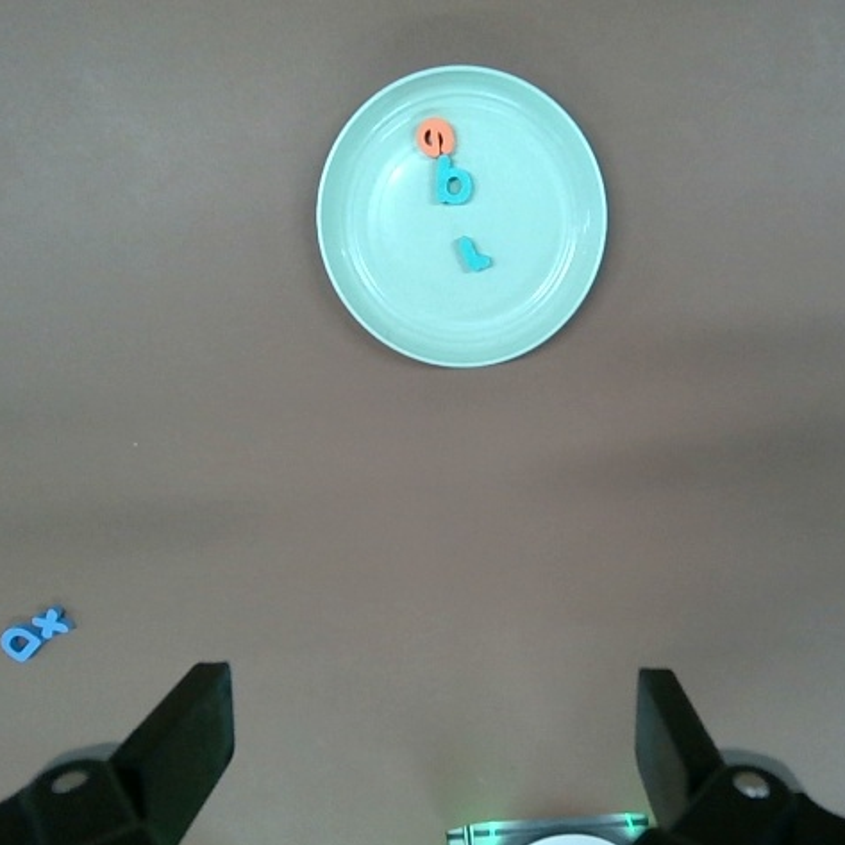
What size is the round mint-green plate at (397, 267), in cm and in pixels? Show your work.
Actual span ~ 19.8 cm
Edges: (357, 112), (565, 320)
Span in pixels = sqrt((565 - 357)**2 + (320 - 112)**2) = 294 px
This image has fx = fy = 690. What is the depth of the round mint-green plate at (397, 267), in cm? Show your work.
Depth = focal length * actual span / span in pixels = 690 * 19.8 / 294 = 46.5 cm
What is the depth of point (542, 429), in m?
0.546
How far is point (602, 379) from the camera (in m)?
0.535
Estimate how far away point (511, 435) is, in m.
0.547
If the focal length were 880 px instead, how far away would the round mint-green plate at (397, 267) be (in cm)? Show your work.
Depth = focal length * actual span / span in pixels = 880 * 19.8 / 294 = 59.3 cm
